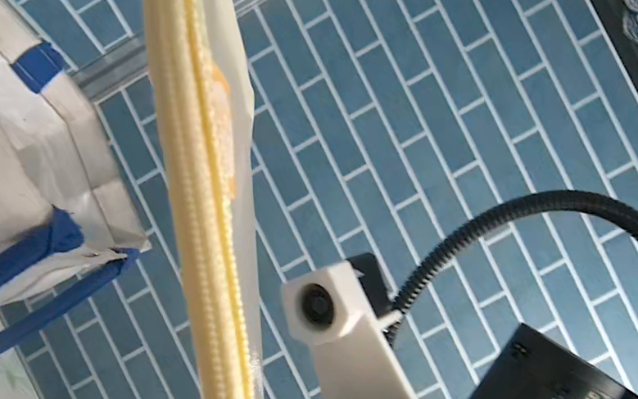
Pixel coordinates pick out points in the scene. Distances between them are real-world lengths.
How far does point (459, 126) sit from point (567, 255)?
211 millimetres

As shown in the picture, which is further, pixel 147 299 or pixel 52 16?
pixel 147 299

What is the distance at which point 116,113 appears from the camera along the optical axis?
0.75 m

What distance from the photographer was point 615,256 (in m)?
0.76

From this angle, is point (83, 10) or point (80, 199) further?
point (83, 10)

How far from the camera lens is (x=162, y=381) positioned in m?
0.71

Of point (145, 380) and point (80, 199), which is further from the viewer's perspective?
point (145, 380)

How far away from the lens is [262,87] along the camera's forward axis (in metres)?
0.77

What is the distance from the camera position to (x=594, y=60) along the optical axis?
79.4 cm

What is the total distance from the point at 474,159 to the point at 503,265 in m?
0.14

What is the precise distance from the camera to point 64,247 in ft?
1.04

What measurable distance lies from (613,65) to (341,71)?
0.35 meters

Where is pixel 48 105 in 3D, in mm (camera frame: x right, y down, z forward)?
(-243, -76, 486)

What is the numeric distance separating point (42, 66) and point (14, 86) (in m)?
0.03

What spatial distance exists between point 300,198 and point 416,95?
0.648 feet

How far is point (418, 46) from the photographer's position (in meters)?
0.79

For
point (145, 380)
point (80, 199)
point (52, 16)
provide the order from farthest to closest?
point (145, 380), point (52, 16), point (80, 199)

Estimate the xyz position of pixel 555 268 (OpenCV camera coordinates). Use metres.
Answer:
(0.304, 0.092, 0.754)

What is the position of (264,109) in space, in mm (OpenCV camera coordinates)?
(-78, -105, 763)

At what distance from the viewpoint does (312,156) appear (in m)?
0.76

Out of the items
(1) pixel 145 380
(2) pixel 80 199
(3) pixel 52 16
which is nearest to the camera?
(2) pixel 80 199

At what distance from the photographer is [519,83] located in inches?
30.92

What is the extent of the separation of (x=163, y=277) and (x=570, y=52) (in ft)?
1.97
